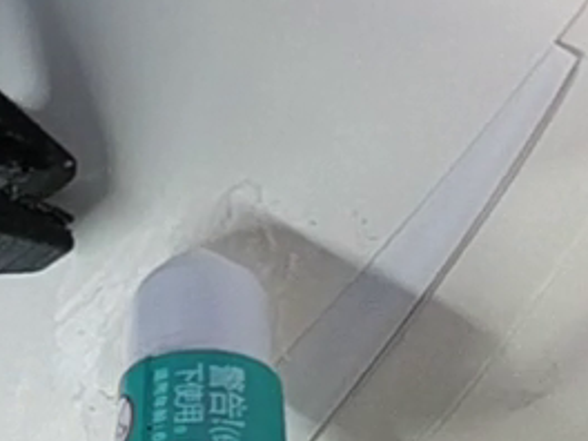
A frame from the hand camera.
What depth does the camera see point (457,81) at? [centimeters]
11
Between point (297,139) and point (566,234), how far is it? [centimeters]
4
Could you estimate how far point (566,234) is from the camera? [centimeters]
11
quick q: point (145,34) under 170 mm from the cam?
Yes
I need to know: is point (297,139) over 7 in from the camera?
No
